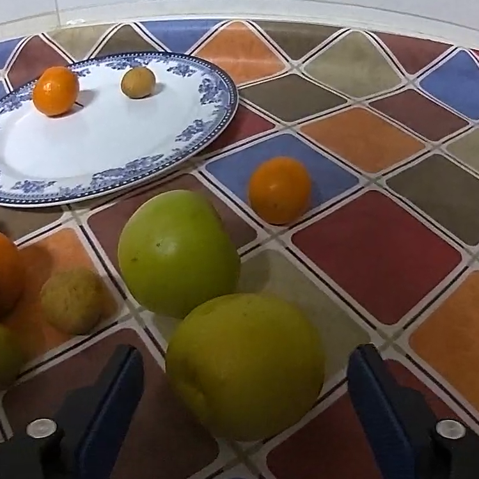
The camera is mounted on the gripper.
In the real world, how wide is the orange fruit at pixel 280,183? Use mm.

31 millimeters.

The large yellow-green fruit at pixel 245,359 — depth? Use mm.

104 millimeters.

Which one's further back, the orange fruit at pixel 280,183 or the tiny orange at pixel 56,91?

The tiny orange.

